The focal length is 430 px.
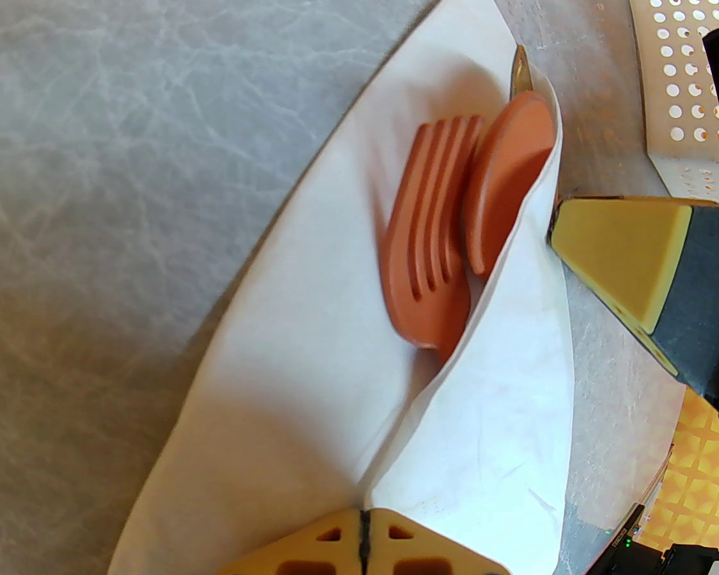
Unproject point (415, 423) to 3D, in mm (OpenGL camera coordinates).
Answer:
(13, -31, -95)

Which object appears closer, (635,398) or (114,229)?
(114,229)

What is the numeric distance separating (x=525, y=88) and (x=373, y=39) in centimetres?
5.6

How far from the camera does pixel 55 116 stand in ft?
0.15

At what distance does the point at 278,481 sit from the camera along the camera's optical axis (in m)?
0.08

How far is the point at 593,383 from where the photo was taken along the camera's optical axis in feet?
0.57

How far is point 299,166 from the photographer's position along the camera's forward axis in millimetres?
72

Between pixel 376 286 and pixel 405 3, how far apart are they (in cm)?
6.5

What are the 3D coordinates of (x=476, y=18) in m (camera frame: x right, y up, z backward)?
(0.032, 0.073, -0.095)

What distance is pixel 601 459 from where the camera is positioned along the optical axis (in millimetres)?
212

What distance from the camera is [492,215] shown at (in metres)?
0.09

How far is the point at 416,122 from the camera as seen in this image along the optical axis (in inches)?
3.40

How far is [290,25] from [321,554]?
95 millimetres

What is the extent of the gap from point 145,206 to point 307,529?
0.07 meters

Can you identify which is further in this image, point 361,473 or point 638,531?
point 638,531

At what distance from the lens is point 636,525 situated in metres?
0.40

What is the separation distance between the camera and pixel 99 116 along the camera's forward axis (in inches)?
1.96

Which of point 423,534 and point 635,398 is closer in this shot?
point 423,534

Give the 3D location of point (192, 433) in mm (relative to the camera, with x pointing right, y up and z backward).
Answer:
(-28, -24, -65)

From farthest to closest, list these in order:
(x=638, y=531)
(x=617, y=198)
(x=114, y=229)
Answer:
(x=638, y=531) > (x=617, y=198) > (x=114, y=229)

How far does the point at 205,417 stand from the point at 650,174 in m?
0.26

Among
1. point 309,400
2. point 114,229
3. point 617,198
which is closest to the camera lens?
point 114,229
